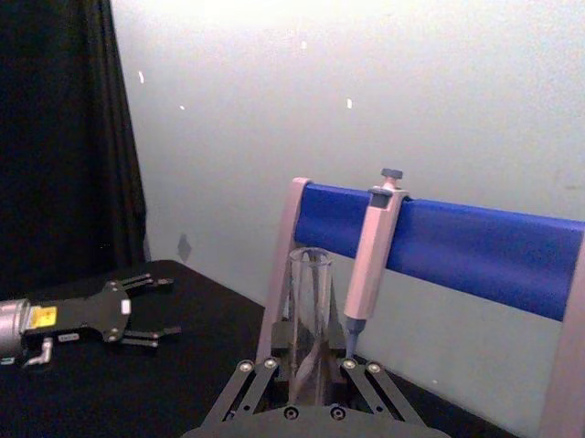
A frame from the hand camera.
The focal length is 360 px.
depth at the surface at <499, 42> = 34 centimeters.
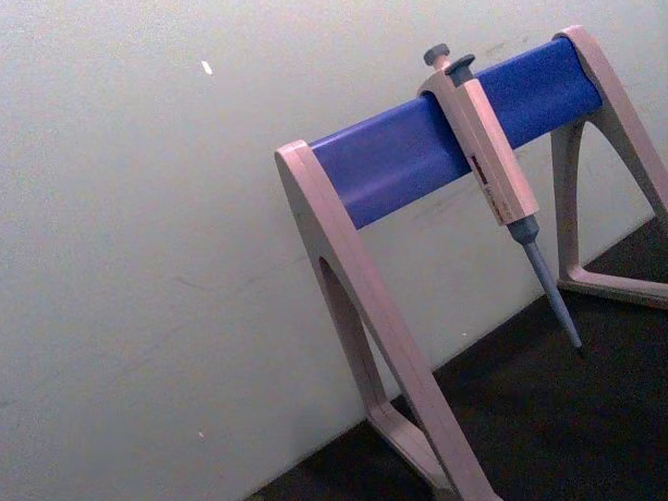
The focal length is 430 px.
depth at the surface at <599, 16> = 45 centimeters.
